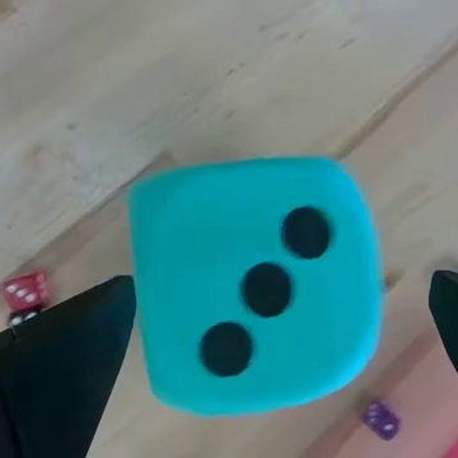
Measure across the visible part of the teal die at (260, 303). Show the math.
Real span ≈ 7.6 cm
Endpoints: (245, 162), (272, 409)
Span in the image = sqrt((272 - 245)^2 + (409 - 162)^2) = 248 px
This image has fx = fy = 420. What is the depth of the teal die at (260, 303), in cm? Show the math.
Distance = focal length * real span / span in the image = 420 * 7.6 / 248 = 12.9 cm
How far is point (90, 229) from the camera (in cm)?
19.0
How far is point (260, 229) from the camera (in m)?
0.13
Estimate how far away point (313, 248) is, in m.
0.13
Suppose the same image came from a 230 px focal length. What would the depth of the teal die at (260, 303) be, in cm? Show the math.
Distance = focal length * real span / span in the image = 230 * 7.6 / 248 = 7.0 cm
